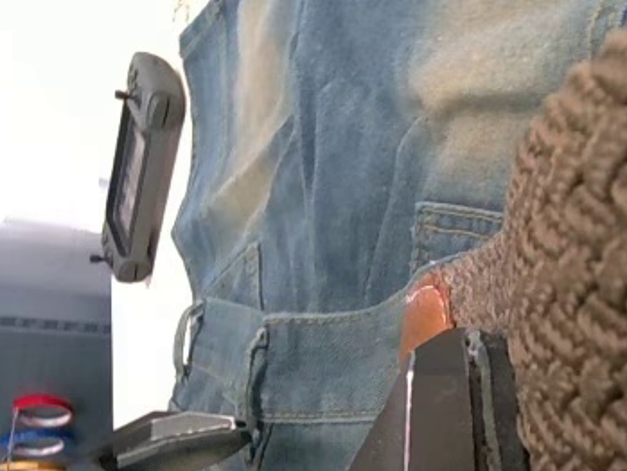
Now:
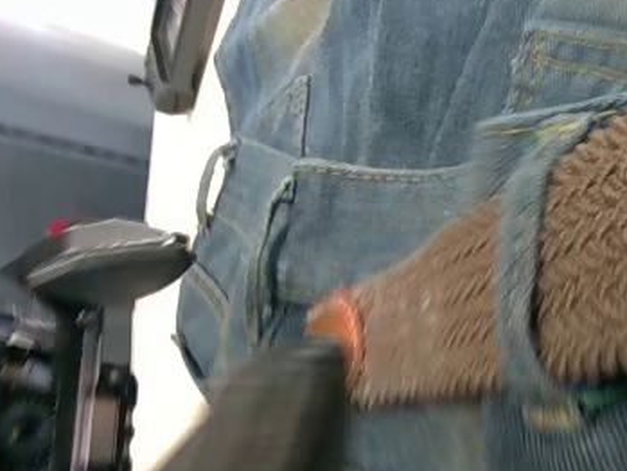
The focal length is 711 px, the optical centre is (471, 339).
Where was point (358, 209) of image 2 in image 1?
[317, 346]
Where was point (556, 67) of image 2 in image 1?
[440, 231]
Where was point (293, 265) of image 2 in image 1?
[273, 395]
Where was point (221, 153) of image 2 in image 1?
[190, 313]
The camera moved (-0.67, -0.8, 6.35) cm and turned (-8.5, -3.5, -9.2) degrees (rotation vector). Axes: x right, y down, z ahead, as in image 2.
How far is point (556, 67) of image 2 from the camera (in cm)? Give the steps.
In image 1: (440, 231)
Lens distortion: small
Corrected for the turn = (440, 231) rotated by (8.5, 3.5, 9.2) degrees = (510, 120)
Disparity in y = 120 - 67 = 53 px
Pixels from centre = 120 - 339 = -219 px
Depth = (focal length * move down - pixels from centre * move ahead) / disparity = (711 * (-0.8) - (-219) * 6.35) / 53 = (-568.8 - (-1390.65)) / 53 = 821.85 / 53 = 15.5 cm
